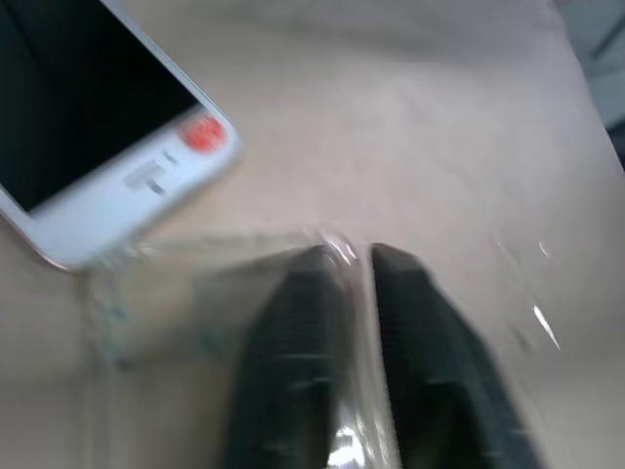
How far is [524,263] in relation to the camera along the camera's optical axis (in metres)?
0.117

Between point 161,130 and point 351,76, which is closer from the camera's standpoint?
point 161,130

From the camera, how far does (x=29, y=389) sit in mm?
77

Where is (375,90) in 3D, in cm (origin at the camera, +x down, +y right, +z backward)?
(-4.8, 2.1, -12.7)

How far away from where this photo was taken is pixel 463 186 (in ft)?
0.400

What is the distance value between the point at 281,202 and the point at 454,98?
75mm

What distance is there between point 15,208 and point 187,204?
3.8 centimetres

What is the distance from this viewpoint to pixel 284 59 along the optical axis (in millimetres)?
122

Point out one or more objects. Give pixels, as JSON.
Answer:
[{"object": "clear plastic phone case", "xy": [195, 312]}]

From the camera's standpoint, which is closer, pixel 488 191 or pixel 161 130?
pixel 161 130

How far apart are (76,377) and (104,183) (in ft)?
0.149

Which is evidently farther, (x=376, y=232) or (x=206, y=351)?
(x=376, y=232)

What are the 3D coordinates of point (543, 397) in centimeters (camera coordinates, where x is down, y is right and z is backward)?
(4.4, 6.3, -10.3)

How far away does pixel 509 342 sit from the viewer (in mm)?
107

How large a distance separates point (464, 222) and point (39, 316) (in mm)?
113

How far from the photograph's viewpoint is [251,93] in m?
0.115

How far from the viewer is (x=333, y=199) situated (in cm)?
11.0

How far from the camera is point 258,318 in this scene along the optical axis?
94 mm
